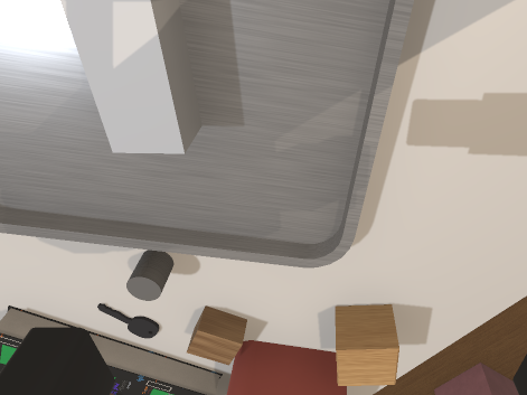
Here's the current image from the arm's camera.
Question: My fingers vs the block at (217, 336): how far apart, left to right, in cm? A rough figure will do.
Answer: Approximately 8 cm left.

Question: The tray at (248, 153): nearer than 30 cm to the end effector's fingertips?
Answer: yes

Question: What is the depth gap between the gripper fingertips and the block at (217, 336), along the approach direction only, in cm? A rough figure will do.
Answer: 13 cm along the approach axis.

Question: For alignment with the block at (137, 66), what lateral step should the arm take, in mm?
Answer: Something like 76 mm left.

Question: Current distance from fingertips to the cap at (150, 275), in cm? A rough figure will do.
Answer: The fingertips are 20 cm from the cap at (150, 275).

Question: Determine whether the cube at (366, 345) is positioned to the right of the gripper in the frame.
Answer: yes

